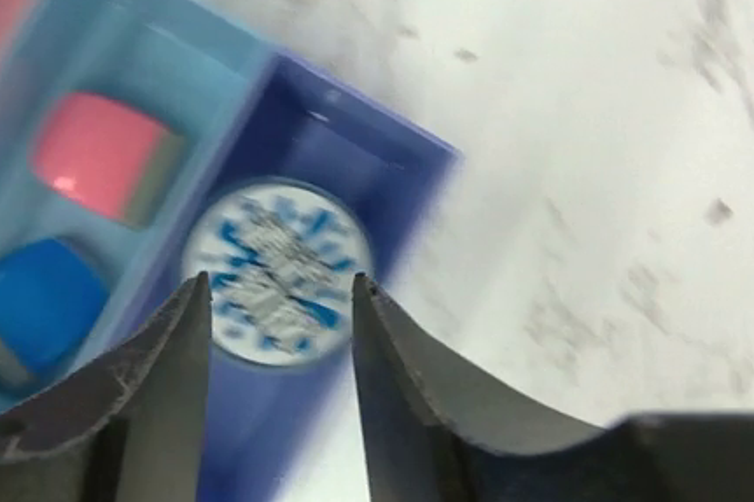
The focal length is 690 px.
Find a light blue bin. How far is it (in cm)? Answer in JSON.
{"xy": [114, 32], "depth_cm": 28.7}
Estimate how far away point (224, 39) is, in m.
0.25
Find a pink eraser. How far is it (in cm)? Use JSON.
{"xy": [107, 154], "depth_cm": 26.5}
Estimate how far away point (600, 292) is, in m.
0.31
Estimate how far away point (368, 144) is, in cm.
28.8
